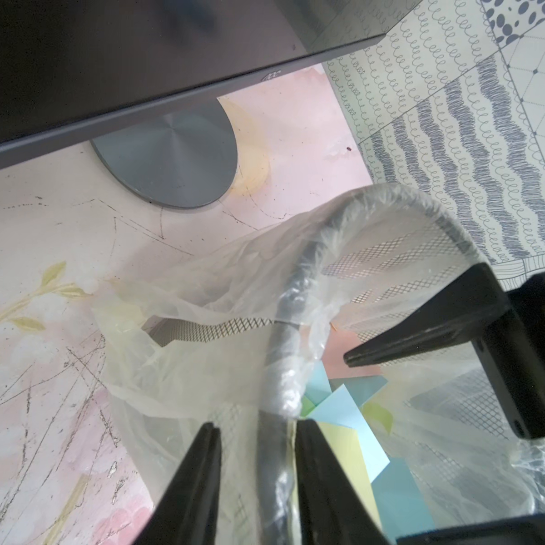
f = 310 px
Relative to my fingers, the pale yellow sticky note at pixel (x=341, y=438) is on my right.
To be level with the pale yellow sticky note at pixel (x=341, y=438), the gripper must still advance 6.6 cm.
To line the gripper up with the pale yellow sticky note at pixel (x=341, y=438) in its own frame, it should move 5.3 cm right and 9.3 cm down.
